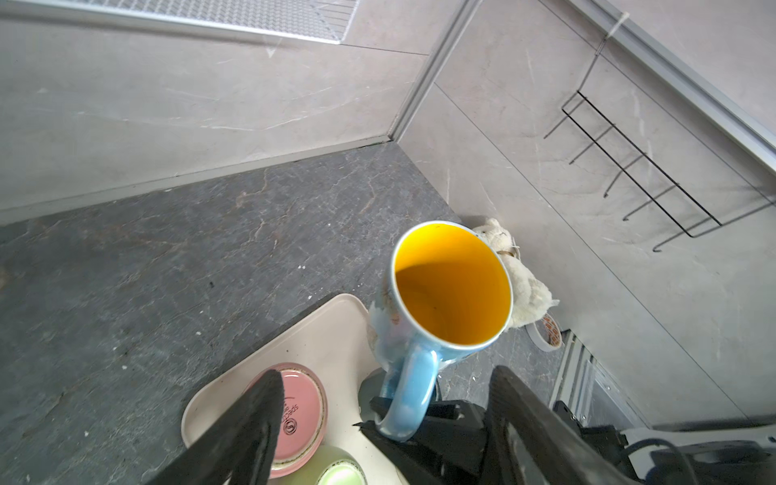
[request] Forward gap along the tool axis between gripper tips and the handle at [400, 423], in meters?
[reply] About 0.029 meters
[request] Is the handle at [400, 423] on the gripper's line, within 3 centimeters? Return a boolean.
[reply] False
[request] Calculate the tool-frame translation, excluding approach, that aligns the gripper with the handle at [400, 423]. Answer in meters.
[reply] 0.007 meters right, 0.071 meters down
